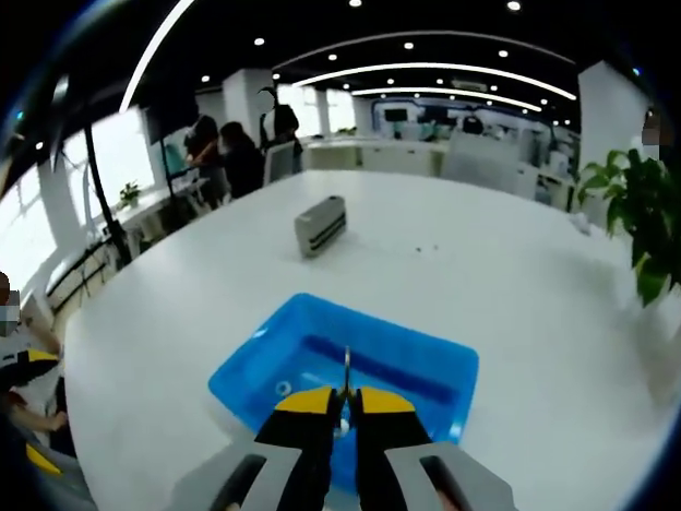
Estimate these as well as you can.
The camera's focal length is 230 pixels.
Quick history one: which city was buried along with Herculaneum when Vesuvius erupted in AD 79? Pompeii was buried in that eruption.
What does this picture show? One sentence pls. A fisheye view of a gripper working over a blue plastic tray on a white table in an open-plan office.
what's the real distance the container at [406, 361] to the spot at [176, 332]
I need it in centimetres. About 29.0cm.
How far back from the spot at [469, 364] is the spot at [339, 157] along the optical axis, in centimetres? About 305.9cm.
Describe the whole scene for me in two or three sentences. A gripper with yellow-tipped jaws is over a blue tray on a large white table, with a thin object at its tips. A small grey box-like item sits further back on the table, and there is a leafy plant on the right. Behind it is an open office with people, desks, bright windows and curved strip lights on a dark ceiling.
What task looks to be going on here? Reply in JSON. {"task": "picking up or placing a small thin object at a blue tray", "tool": "gripper with yellow tips"}
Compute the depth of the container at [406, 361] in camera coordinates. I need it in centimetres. About 17.3cm.
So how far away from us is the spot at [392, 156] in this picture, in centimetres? About 219.7cm.
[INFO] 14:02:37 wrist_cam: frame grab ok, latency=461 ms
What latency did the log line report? The reported latency was 461 ms.
